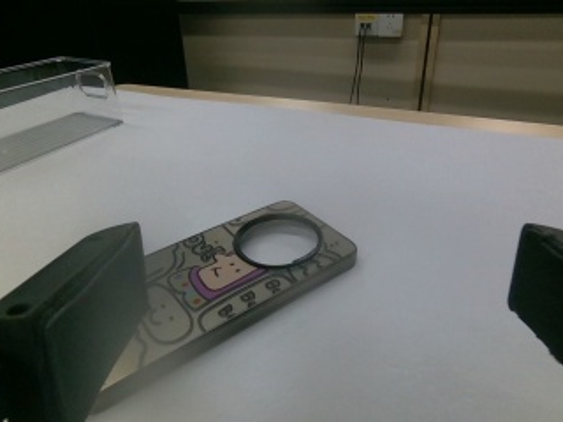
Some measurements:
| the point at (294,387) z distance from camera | 171 millimetres. |
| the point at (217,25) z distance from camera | 1629 millimetres. |
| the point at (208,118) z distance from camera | 482 millimetres. |
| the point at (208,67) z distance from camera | 1748 millimetres. |
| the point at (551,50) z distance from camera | 1218 millimetres. |
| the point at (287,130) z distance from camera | 434 millimetres. |
